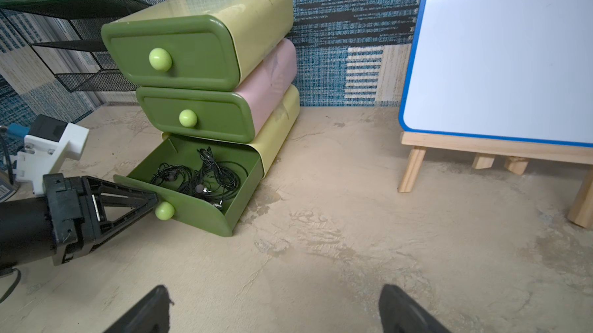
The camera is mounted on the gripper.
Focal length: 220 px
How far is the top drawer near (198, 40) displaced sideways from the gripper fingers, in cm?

left by 8.6 cm

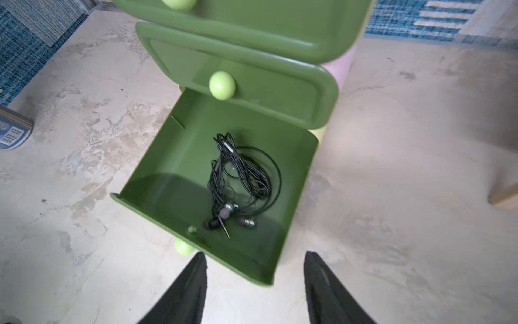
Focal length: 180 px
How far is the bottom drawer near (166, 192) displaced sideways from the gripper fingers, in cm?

left by 13.2 cm

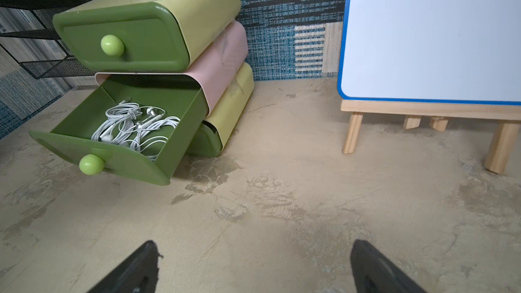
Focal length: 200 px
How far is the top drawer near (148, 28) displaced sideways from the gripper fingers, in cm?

left by 12.9 cm

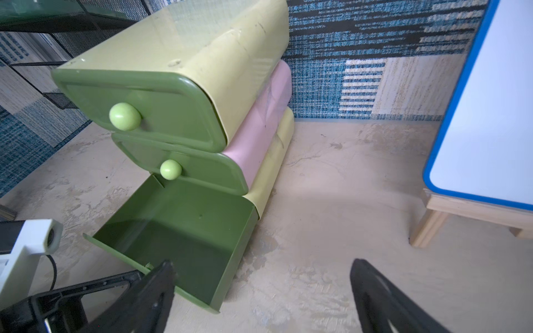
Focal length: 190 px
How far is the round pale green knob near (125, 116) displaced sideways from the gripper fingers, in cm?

left by 12.9 cm

